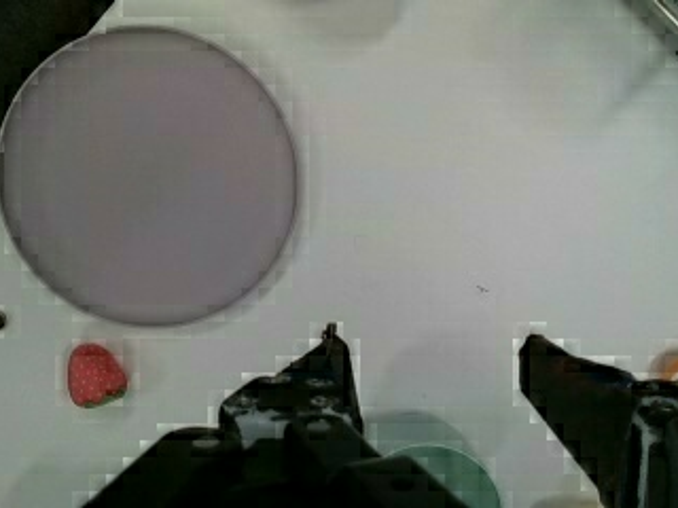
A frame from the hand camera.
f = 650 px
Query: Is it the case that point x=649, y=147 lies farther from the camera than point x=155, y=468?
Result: Yes
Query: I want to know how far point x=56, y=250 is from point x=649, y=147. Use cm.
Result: 46.3 centimeters
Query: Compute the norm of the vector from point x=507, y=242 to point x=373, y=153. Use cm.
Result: 12.5 centimeters
